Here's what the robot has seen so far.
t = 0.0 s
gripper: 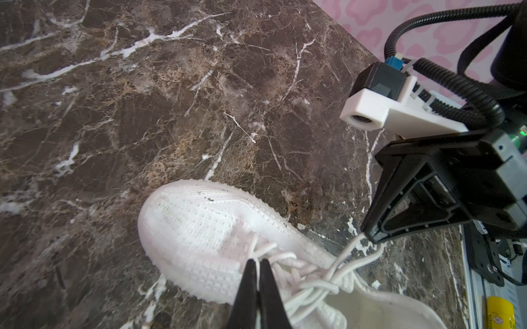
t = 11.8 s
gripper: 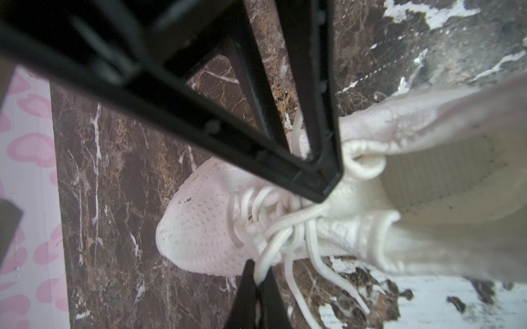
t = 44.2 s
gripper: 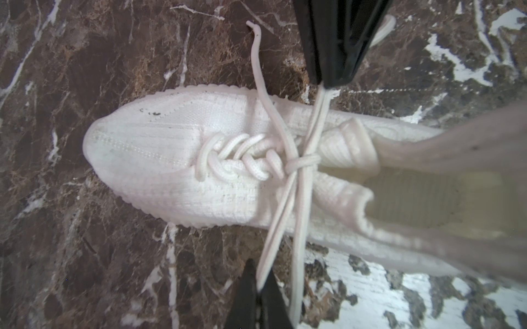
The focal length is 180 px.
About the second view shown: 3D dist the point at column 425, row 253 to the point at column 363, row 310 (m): 0.096
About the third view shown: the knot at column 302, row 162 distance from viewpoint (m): 0.075
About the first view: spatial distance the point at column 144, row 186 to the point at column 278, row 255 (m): 0.138
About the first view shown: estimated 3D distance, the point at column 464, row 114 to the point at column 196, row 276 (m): 0.256
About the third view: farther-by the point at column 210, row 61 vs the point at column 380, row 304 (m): 0.042
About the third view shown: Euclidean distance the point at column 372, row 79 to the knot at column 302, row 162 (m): 0.111
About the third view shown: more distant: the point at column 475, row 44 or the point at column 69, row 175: point at column 69, row 175
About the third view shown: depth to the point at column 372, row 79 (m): 0.138
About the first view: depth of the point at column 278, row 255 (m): 0.149
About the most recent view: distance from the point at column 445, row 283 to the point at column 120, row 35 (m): 0.311
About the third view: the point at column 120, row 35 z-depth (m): 0.174
